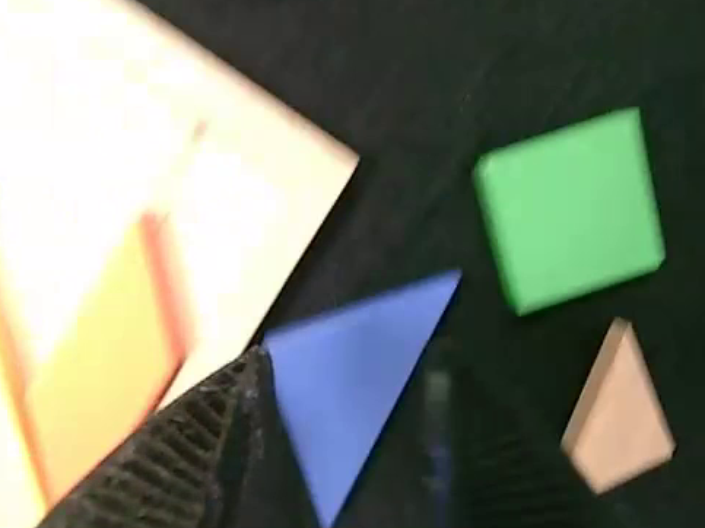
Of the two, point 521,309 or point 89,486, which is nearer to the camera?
point 89,486

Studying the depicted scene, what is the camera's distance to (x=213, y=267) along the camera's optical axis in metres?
0.151

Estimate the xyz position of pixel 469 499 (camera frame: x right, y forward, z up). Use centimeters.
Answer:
(1.6, 9.1, -3.3)

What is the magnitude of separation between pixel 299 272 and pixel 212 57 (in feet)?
0.169

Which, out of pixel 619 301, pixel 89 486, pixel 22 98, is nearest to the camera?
pixel 89 486

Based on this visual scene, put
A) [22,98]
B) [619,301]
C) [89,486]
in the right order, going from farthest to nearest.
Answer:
[619,301]
[22,98]
[89,486]

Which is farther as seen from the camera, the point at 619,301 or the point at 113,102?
the point at 619,301

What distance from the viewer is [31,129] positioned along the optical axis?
0.469 ft

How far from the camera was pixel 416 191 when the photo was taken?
15.6cm

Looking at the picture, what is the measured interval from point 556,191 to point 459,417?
0.064 metres

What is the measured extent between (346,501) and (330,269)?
59 mm

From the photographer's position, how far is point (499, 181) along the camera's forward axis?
0.149 m

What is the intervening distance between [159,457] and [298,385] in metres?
0.061

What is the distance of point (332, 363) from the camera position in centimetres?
15.8

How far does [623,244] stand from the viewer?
154 millimetres

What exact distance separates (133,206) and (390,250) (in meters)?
0.060

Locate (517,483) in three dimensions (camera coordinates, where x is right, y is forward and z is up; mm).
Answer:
(24, 95, -31)

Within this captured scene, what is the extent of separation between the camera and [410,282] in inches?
6.28

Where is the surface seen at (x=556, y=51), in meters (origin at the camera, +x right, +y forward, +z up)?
(0.046, 0.155, 0.048)

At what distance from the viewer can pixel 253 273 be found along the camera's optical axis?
0.152m

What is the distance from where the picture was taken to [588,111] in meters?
0.157

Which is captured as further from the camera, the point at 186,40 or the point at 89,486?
the point at 186,40

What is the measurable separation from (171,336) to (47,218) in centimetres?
3.8
